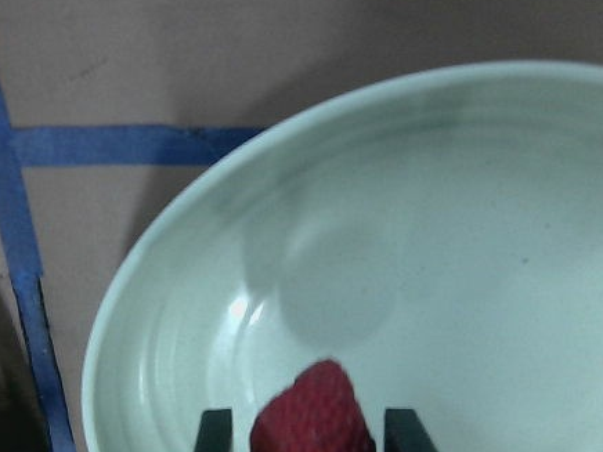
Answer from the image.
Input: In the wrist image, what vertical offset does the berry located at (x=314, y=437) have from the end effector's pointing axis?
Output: Up: 0.009 m.
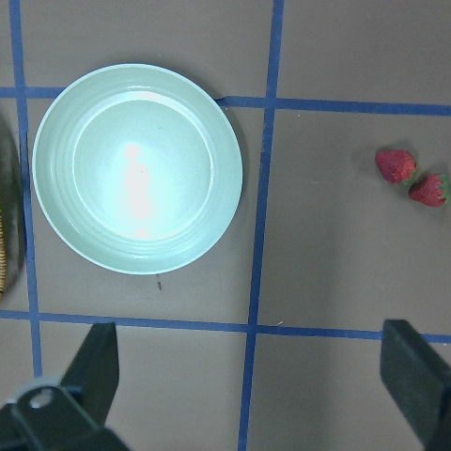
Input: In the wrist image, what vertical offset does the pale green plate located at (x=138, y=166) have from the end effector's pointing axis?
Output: Up: 0.037 m.
